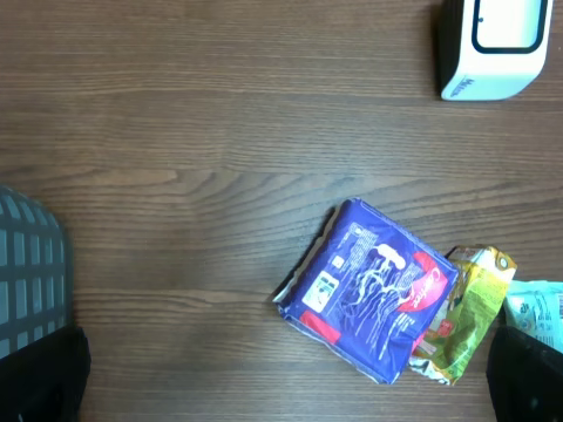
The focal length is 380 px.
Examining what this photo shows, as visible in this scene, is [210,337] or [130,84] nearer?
[210,337]

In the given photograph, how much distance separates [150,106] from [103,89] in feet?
0.175

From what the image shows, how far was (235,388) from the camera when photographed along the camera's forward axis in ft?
1.247

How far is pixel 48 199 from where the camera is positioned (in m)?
0.391

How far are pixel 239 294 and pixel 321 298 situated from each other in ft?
0.312

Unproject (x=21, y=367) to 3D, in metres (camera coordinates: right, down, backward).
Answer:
(-0.050, 0.030, -0.072)

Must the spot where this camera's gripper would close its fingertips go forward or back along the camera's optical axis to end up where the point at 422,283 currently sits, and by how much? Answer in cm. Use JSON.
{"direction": "forward", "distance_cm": 24.9}

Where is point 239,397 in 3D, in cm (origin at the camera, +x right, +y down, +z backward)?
(-4.2, 18.7, -37.9)

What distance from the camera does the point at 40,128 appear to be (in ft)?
1.309

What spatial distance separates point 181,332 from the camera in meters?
0.383

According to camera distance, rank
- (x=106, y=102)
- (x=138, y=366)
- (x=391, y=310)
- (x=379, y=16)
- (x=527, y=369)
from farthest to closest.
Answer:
(x=379, y=16) → (x=106, y=102) → (x=138, y=366) → (x=391, y=310) → (x=527, y=369)

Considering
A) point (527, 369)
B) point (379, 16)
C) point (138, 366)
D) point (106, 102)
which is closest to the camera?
point (527, 369)

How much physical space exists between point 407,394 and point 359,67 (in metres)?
0.357

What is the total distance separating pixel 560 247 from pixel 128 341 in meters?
0.474

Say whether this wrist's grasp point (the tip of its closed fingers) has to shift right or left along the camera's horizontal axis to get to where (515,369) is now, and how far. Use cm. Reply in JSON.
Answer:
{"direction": "right", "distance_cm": 5.0}

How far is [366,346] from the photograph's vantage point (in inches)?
13.12

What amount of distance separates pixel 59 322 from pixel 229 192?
0.642 feet

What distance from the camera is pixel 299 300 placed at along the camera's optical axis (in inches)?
13.35

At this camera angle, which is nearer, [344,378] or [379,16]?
[344,378]

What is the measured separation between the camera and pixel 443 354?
0.348m

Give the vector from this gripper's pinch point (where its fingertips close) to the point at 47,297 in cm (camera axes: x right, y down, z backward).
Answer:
(-19.0, 3.6, -21.4)

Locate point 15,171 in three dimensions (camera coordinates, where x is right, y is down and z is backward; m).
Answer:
(-0.275, -0.041, -0.392)

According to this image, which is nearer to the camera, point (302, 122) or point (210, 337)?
point (210, 337)

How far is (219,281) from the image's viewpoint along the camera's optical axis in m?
0.391

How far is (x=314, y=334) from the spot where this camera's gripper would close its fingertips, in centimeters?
26.2

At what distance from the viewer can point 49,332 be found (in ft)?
1.004

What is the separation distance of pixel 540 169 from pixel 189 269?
405 millimetres
